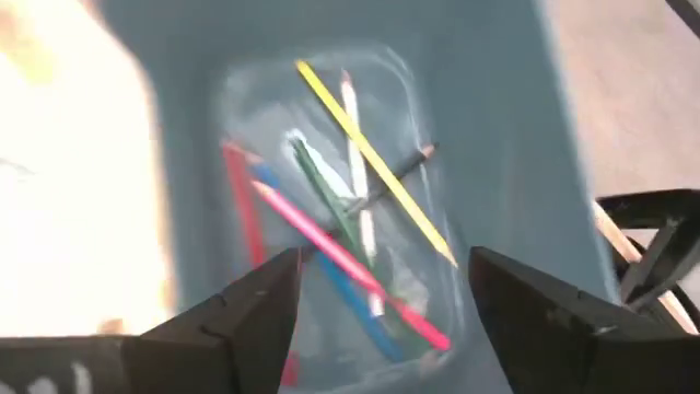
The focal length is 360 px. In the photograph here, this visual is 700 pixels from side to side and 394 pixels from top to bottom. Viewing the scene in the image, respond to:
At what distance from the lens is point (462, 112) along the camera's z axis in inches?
8.60

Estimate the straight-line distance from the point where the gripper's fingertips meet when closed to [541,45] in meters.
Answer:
0.12

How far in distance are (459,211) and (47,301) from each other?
27.6 cm

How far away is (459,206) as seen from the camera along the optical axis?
239 mm

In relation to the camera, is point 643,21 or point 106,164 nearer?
point 106,164

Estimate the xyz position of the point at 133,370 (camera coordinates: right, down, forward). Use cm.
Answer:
(-2.3, 1.8, 3.7)

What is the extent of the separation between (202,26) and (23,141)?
154 mm

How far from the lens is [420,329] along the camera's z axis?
0.24 m

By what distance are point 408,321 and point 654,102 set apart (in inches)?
58.49

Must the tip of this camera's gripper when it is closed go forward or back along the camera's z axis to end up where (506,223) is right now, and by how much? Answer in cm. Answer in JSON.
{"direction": "forward", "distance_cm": 8.6}

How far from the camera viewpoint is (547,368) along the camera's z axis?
0.07 meters

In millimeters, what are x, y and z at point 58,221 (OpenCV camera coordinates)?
(-194, 15, 233)

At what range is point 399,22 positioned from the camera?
227mm

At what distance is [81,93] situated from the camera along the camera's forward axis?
243 millimetres

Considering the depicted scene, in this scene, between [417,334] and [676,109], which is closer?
[417,334]

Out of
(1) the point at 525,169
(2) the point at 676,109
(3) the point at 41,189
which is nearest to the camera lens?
(1) the point at 525,169

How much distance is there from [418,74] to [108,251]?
0.24m

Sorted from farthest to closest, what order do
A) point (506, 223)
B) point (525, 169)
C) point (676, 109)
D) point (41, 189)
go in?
point (676, 109)
point (41, 189)
point (506, 223)
point (525, 169)

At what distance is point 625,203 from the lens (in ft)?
1.02

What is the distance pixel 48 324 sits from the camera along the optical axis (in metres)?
0.23

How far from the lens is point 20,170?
0.23 m

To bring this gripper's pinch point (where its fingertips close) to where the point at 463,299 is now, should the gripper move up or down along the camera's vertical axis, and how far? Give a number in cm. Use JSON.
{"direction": "down", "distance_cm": 5.0}

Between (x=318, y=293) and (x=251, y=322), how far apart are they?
179 mm

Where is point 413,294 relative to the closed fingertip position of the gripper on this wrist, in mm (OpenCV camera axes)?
(33, 48, 136)

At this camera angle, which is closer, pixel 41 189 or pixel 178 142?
pixel 178 142

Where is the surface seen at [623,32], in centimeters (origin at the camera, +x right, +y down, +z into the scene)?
(97.8, -59.6, 125.6)

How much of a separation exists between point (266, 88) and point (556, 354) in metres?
0.23
